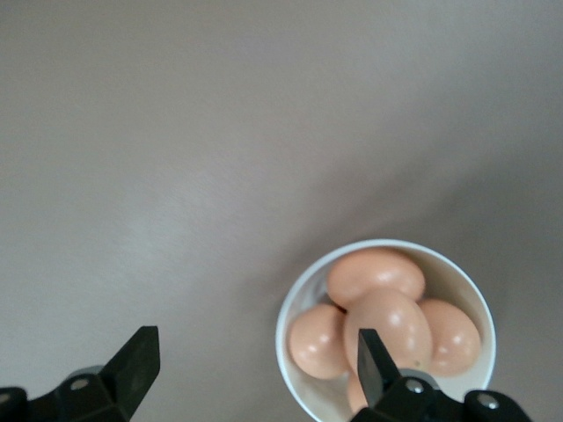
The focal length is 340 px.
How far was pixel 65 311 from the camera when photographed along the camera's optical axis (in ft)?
0.845

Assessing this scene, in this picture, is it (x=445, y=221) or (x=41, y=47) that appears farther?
(x=41, y=47)

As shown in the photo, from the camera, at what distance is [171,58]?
0.238 m

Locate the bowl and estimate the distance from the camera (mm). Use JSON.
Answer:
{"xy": [459, 294], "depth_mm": 195}

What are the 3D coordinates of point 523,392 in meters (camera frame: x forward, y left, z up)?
(0.227, -0.162, -0.121)

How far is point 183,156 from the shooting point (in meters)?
0.241

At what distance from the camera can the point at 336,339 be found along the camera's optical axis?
184mm

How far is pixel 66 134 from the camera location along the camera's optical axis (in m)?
0.249

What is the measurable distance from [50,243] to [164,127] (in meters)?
0.126

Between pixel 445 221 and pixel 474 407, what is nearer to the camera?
pixel 474 407

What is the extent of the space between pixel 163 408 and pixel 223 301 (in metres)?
0.097

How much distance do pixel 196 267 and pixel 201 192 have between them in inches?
2.15

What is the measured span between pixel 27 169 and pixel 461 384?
0.329 metres

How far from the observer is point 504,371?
228 mm

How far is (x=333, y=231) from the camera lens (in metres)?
0.233

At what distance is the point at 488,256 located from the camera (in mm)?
224

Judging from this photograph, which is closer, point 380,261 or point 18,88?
point 380,261

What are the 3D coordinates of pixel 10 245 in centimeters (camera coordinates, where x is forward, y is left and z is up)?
(25.9, 21.0, -2.6)
